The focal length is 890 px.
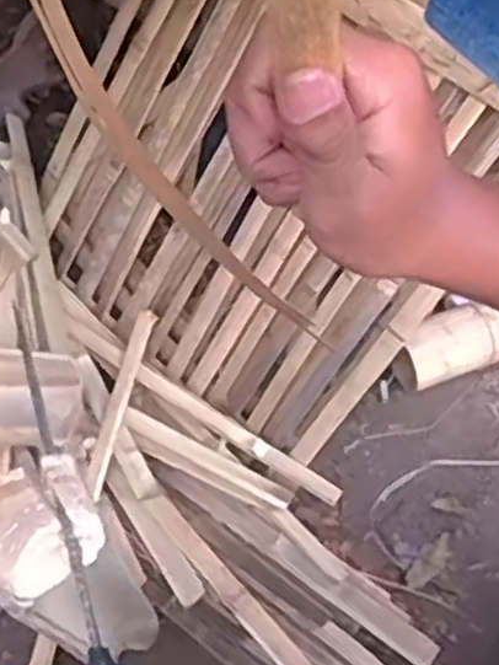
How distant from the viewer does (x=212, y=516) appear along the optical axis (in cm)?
96.4

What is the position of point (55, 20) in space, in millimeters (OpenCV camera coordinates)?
(-96, -155, 425)

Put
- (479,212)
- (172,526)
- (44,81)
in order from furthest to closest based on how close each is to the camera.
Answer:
(44,81), (172,526), (479,212)

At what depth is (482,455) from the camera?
1047mm

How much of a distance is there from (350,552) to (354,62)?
2.460ft

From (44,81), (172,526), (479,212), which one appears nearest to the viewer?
(479,212)

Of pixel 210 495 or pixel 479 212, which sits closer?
pixel 479 212

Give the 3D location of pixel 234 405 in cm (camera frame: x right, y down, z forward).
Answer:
(-1.9, 8.1, 101.6)

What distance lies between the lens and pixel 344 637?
2.963ft

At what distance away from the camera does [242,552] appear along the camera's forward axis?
939mm

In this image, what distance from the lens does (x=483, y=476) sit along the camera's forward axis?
3.356ft

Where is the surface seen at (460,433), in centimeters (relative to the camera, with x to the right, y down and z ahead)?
(24.0, 11.3, 104.9)

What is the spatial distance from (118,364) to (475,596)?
0.45 metres

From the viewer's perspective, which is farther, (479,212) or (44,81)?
(44,81)

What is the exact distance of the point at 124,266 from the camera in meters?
1.07

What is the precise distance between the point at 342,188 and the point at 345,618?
696mm

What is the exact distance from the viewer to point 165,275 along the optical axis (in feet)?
3.50

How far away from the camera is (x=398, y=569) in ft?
3.14

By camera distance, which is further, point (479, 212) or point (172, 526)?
point (172, 526)

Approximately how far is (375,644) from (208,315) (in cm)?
38.1

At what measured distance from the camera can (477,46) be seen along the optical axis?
1.109 ft

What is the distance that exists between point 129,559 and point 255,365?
0.25 meters

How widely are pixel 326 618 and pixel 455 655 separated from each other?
0.13m
